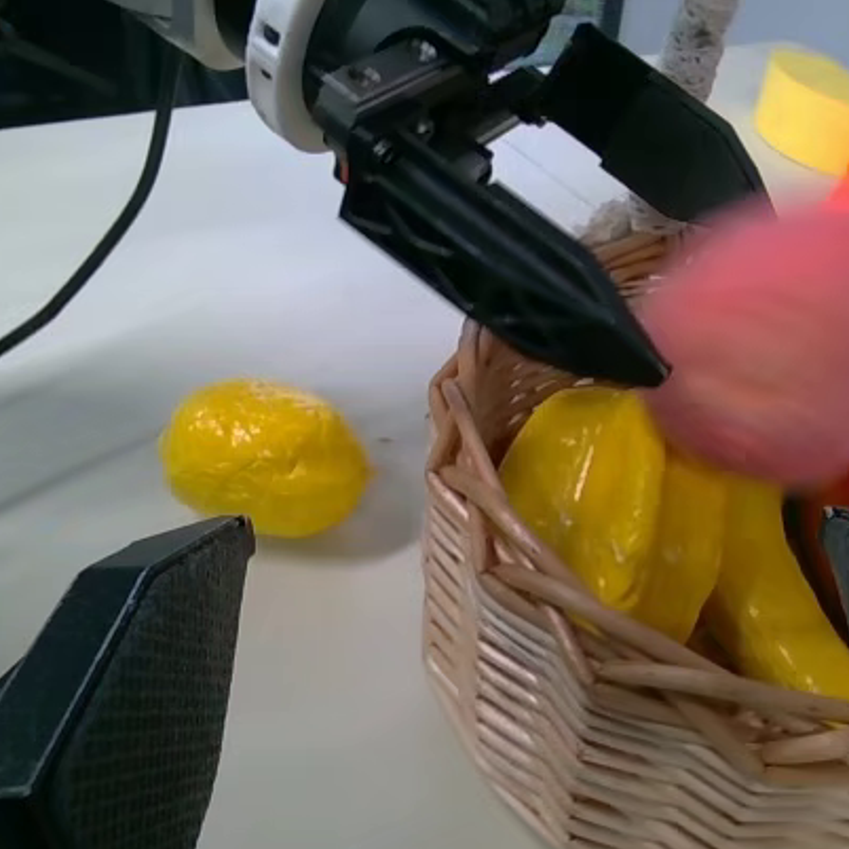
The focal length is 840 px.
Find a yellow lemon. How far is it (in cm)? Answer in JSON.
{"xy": [260, 450], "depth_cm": 27.0}
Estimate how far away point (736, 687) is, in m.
0.149
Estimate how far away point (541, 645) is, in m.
0.177
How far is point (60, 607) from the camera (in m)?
0.072
